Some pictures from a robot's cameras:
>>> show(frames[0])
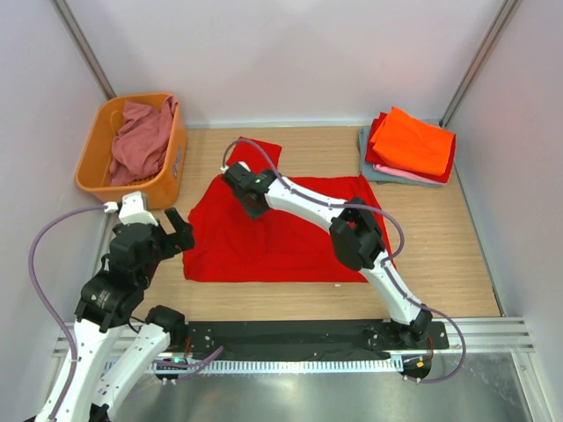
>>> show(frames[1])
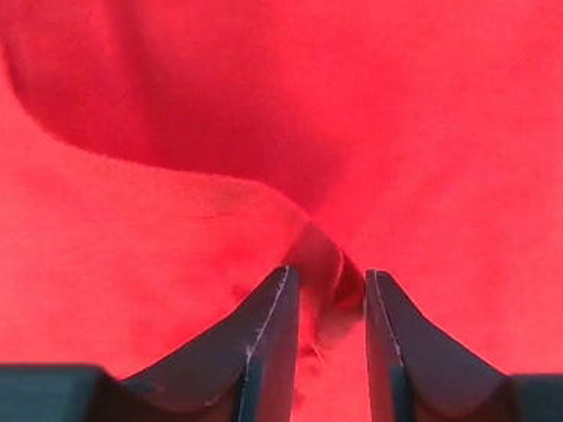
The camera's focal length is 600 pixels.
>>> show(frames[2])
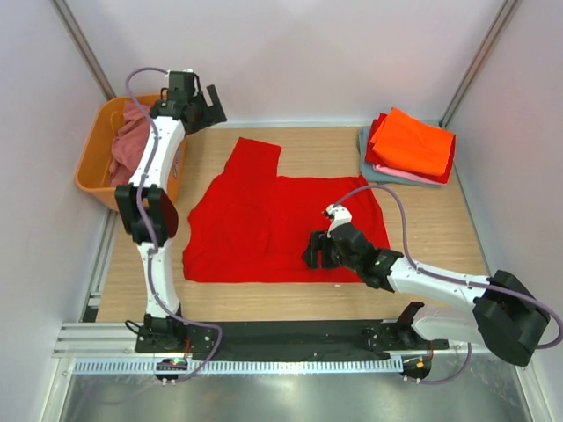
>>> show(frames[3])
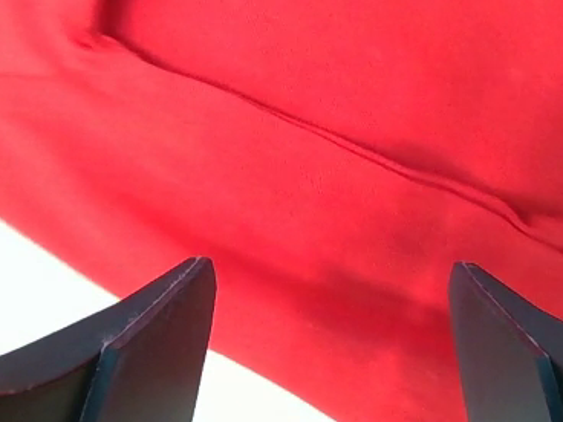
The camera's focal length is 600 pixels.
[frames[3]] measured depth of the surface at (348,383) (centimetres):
20.3
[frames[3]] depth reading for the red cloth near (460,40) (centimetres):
17.8
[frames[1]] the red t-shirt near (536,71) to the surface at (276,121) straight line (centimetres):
7.6
